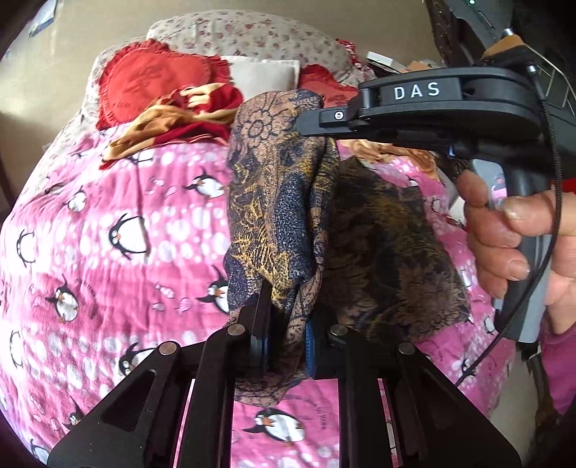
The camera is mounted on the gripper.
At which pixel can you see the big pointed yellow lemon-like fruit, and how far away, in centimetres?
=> No big pointed yellow lemon-like fruit in view.
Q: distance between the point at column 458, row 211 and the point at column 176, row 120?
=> 81.5 cm.
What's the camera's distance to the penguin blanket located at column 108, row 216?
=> 19.1 cm.
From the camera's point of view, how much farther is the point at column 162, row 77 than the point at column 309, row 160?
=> 32.8 cm.
